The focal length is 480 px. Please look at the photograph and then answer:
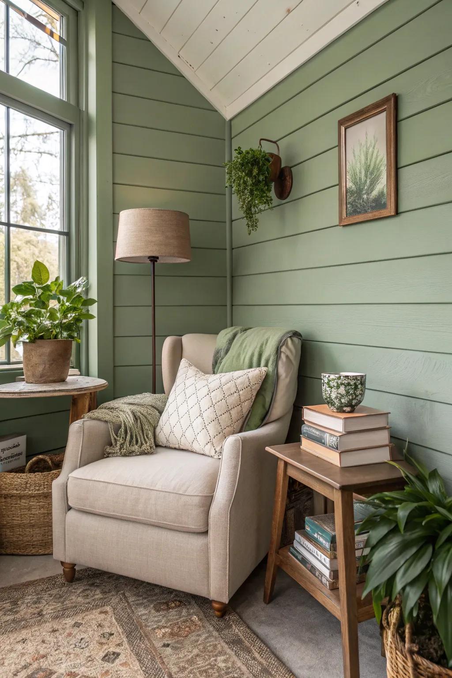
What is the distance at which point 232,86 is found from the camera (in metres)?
2.61

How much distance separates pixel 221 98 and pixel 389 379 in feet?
6.26

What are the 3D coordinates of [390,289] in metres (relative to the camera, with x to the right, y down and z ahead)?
(0.59, -0.18, 1.72)

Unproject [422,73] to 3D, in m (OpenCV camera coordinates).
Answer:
(0.64, -0.86, 1.57)

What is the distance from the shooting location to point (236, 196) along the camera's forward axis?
108 inches

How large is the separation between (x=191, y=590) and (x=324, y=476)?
24.8 inches

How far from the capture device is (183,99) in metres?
2.69

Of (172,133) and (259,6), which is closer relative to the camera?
(259,6)

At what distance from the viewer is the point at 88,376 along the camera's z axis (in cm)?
257

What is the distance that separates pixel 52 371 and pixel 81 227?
92cm

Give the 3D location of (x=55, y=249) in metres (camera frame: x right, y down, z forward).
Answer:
(-0.90, -0.47, 2.55)

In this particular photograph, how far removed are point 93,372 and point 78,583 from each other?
3.54 feet

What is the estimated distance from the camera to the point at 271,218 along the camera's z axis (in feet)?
7.91

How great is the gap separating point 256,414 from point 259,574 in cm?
61

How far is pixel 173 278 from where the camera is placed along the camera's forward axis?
268 cm

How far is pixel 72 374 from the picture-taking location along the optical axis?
2.45 meters

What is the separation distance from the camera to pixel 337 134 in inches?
76.3

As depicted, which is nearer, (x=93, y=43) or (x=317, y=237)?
(x=317, y=237)

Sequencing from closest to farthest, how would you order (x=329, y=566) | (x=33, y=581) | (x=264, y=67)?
(x=329, y=566)
(x=33, y=581)
(x=264, y=67)

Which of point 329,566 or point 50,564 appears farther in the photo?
point 50,564

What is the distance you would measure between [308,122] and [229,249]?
2.85 feet

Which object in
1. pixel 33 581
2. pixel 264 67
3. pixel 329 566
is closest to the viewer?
pixel 329 566

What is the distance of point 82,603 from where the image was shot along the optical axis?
5.41 ft
